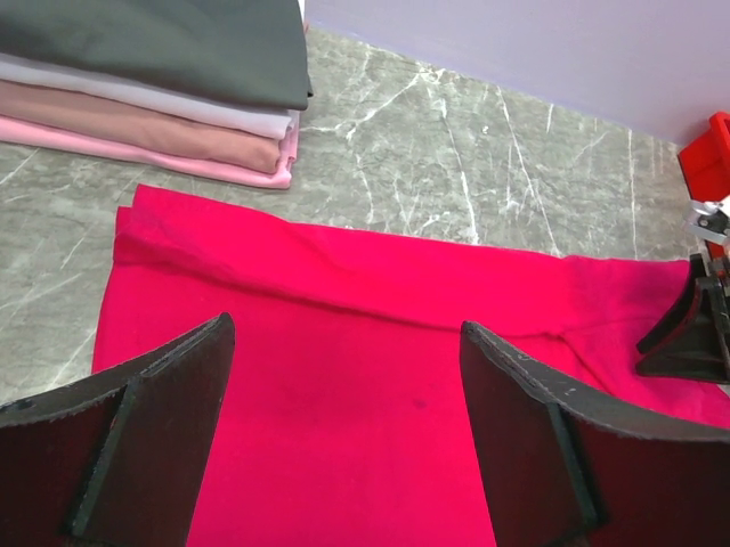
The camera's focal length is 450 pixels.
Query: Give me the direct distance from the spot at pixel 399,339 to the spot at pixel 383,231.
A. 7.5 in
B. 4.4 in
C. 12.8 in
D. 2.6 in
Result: B
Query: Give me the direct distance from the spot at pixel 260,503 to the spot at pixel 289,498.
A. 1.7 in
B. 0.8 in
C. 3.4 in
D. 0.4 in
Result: B
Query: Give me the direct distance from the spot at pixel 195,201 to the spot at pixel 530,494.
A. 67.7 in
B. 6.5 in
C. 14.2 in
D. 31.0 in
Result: C
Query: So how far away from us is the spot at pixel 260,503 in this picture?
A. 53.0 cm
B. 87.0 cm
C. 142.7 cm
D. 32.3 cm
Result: D
